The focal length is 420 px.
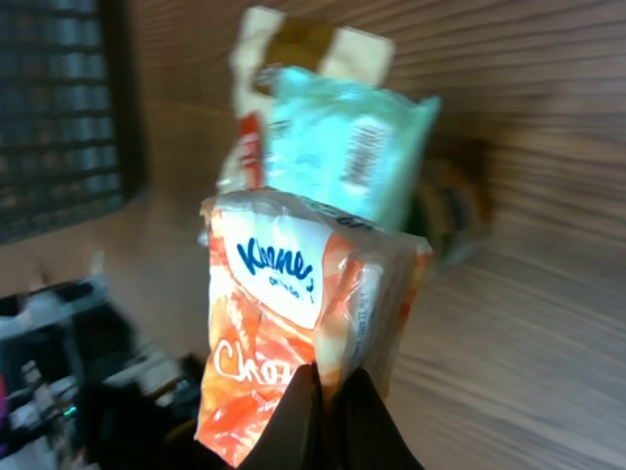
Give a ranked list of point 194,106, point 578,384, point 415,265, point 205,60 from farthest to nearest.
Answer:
point 194,106 → point 205,60 → point 578,384 → point 415,265

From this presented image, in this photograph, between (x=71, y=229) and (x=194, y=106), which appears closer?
(x=194, y=106)

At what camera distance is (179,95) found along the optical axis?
0.495 meters

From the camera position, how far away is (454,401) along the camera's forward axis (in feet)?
0.944

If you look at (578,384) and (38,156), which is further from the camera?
(38,156)

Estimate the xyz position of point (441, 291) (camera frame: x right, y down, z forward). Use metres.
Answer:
(0.085, 0.038, 0.277)

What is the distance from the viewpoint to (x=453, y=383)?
285 mm

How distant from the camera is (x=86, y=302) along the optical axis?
402.9 centimetres

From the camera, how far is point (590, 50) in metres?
0.185

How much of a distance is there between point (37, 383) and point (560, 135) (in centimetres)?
404.0

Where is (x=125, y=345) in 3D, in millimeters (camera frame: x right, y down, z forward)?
(-1685, 996, 3912)

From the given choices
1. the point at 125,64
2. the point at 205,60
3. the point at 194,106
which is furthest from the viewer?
the point at 125,64

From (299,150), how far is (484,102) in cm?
11.3

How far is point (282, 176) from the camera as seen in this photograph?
0.658 feet

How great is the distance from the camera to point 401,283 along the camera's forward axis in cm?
9.1

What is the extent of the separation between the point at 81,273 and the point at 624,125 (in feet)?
3.349

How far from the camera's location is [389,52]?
267 mm

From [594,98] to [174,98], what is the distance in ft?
1.452

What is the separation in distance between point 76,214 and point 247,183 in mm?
312

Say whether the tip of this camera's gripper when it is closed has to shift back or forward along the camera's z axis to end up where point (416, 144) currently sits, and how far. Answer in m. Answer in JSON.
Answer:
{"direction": "forward", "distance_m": 0.059}

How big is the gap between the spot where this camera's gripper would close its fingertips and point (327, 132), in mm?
113

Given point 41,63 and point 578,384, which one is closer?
point 578,384

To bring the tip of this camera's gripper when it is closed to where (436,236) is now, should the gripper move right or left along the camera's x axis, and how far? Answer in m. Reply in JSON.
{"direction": "right", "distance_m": 0.054}

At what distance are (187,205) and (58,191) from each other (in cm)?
15.2

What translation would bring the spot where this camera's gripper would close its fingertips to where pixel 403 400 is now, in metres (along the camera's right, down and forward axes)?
(0.065, 0.094, 0.231)

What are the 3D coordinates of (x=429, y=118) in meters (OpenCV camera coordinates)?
(0.043, -0.043, 0.153)

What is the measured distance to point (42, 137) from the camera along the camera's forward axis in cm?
50.0
